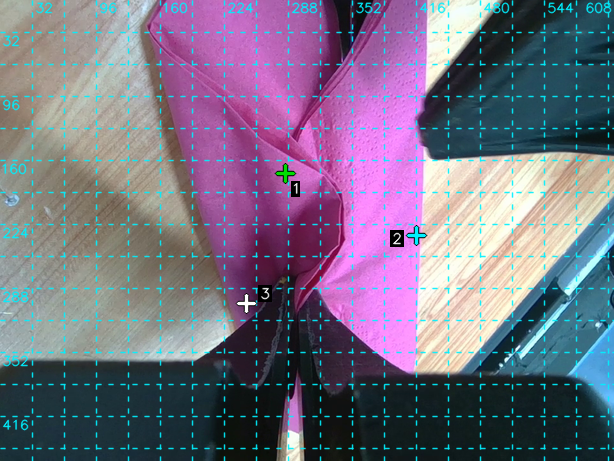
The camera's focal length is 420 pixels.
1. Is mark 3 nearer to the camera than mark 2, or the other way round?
Mark 3.
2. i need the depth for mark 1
12.2cm.
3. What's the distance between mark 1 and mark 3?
4.6cm.
